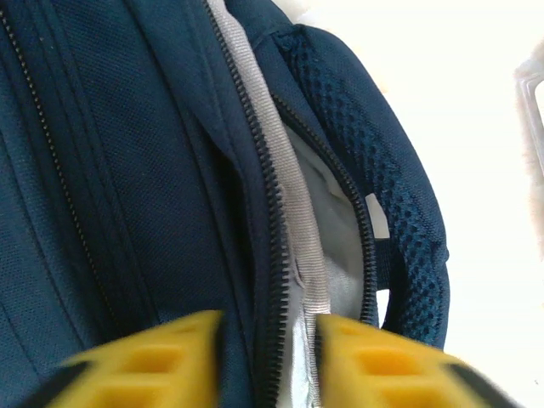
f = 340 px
- What is the depth value of the spot at 179,348 (centimetres)?
= 7.0
- Find the difference in distance from the camera, the spot at 419,331 versus the spot at 196,99. Measure in centimetres.
= 3.0
- Say the depth of the spot at 345,325. Measure in centimetres.
= 8.1
- Estimate the camera's range to the spot at 506,375. Measure in centimetres.
= 18.3
- Determine the distance from the spot at 345,325 to the spot at 419,331. Measure in centimetres.
= 5.3
